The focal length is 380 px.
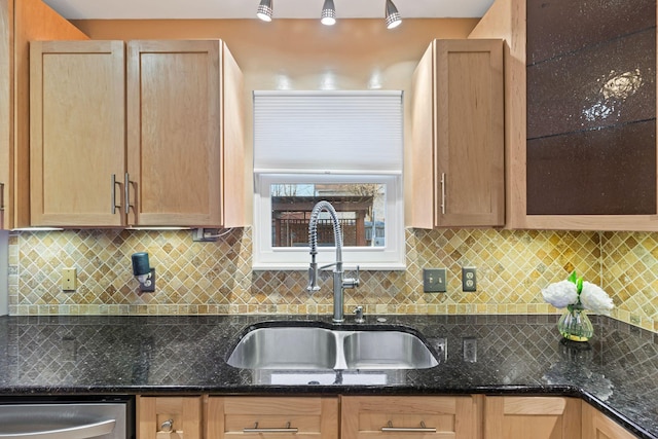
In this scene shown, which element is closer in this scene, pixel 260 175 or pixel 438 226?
pixel 438 226

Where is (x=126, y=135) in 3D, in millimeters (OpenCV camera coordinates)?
(-795, -332, 1482)

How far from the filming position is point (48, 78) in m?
1.48

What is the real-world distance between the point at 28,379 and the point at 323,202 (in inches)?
45.3

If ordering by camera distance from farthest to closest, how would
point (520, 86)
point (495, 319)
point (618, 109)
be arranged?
point (495, 319)
point (520, 86)
point (618, 109)

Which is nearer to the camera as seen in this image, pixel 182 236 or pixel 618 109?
pixel 618 109

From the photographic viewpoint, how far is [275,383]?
110 centimetres

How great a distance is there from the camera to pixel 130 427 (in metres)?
1.10

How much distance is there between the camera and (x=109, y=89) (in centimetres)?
148

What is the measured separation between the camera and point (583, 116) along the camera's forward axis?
127cm

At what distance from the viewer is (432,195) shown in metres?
1.51

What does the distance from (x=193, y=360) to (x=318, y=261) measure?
77cm

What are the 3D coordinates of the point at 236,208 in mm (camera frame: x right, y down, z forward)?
(-417, -51, 1706)

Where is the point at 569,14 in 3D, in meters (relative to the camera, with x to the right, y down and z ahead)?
(0.83, -0.71, 1.31)

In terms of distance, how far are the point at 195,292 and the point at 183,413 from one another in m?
0.77

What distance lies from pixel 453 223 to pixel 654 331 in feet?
3.04

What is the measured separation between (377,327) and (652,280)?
3.70ft

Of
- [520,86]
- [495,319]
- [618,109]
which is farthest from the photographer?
[495,319]

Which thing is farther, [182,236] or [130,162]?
[182,236]

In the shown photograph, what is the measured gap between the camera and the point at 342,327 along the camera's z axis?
1.67 m

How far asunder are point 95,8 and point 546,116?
6.58ft

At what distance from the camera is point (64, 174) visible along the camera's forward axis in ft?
4.83

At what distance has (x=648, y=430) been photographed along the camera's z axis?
85 cm
